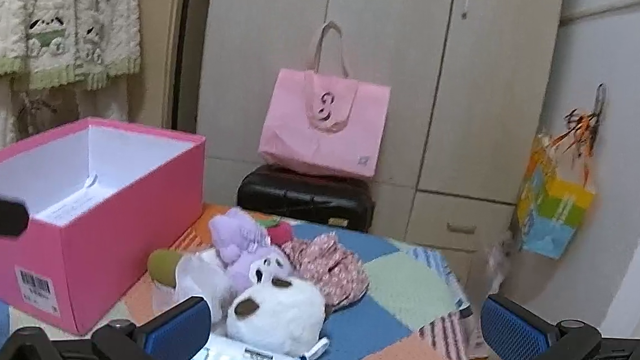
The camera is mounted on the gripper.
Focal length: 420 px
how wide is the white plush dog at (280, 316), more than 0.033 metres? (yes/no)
yes

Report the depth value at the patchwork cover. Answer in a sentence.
That's 0.369 metres.

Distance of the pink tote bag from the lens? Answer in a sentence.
I'd say 1.108 metres.

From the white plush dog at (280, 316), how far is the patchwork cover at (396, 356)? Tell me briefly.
roughly 0.126 metres

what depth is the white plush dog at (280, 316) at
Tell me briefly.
Approximately 0.310 metres.

